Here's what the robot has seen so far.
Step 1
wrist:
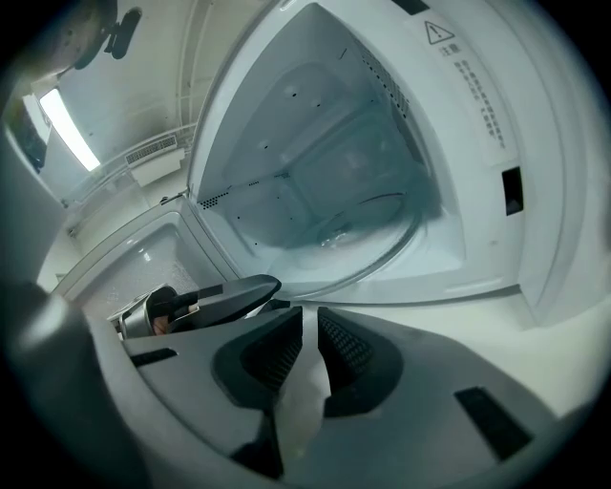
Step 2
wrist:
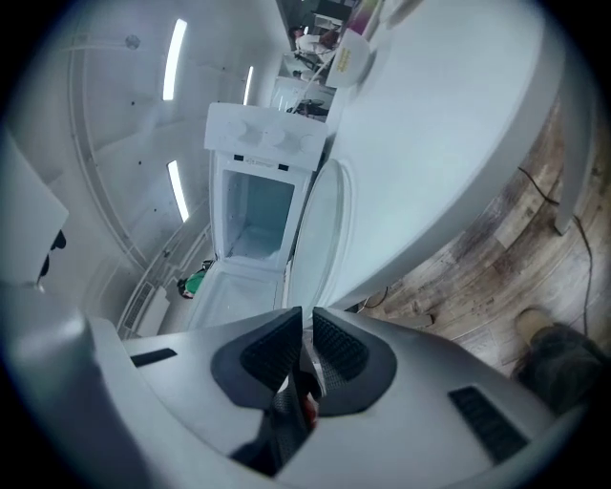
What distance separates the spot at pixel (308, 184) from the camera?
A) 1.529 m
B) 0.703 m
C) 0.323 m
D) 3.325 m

C)

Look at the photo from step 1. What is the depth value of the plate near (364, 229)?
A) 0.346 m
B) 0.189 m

B)

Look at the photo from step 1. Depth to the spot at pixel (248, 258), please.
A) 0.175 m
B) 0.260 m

B)

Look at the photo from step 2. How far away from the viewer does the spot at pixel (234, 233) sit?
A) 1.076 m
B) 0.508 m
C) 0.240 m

B)

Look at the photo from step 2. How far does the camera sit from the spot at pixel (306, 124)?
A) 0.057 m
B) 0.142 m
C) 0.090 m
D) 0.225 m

D)

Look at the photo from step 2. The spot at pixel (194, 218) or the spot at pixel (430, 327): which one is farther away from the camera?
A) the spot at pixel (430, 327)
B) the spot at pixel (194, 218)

B)

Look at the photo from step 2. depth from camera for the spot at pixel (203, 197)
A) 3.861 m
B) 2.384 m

A)

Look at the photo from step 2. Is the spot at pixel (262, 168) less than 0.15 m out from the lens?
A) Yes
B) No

B)

